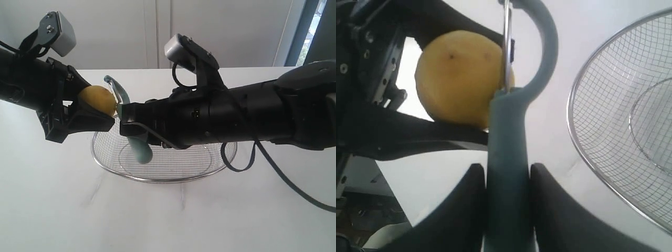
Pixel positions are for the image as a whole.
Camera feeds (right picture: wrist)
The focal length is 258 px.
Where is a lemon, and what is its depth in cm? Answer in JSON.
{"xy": [459, 78], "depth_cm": 12.3}
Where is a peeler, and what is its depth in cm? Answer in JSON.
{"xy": [508, 173], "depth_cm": 10.1}
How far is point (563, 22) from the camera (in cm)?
46.7
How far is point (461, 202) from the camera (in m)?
0.084
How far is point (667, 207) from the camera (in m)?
0.233
